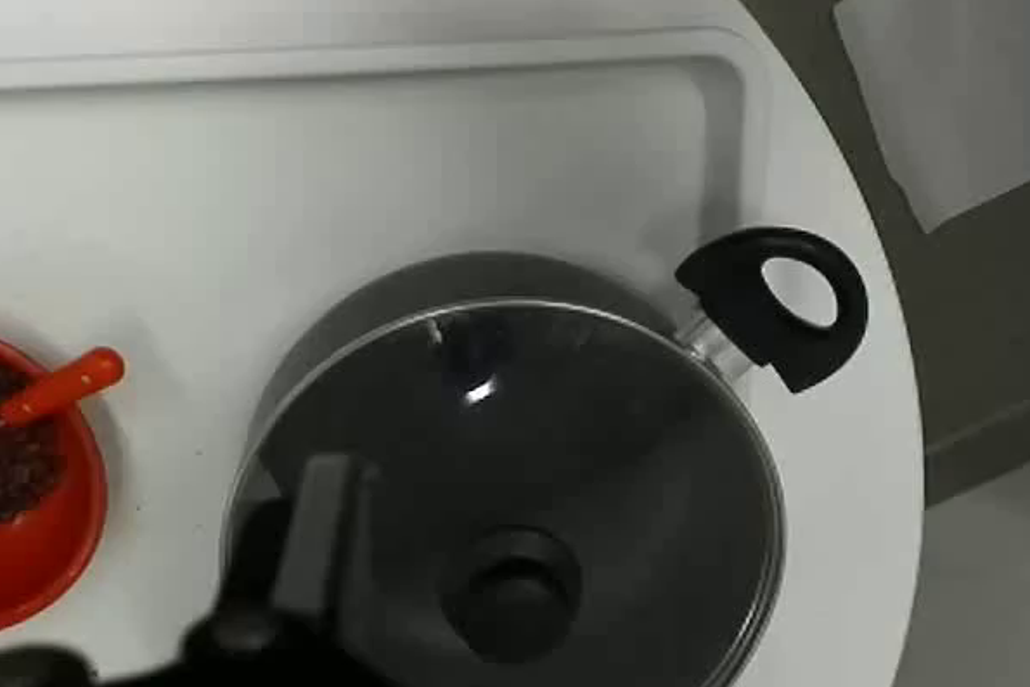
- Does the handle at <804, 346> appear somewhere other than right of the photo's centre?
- no
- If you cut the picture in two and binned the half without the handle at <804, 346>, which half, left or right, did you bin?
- left
